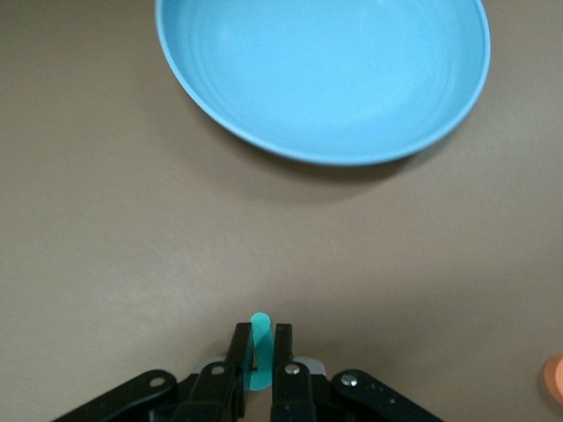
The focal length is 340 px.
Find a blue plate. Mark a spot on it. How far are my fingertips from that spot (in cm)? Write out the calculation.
Where the fingertips would meet: pixel (262, 343), depth ≈ 16.4 cm
Blue plate: pixel (325, 71), depth ≈ 21.8 cm
Forward = object depth − fingertip depth = 21.8 − 16.4 = 5.4 cm
Right of the fingertips ≈ 3.7 cm
Down from the fingertips ≈ -15.4 cm
Distance = √(forward² + right² + down²) = √(5.4² + 3.7² + (-15.4)²) = 16.7 cm
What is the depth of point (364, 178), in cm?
20.2
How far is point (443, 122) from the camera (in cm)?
19.1
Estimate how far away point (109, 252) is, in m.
0.18
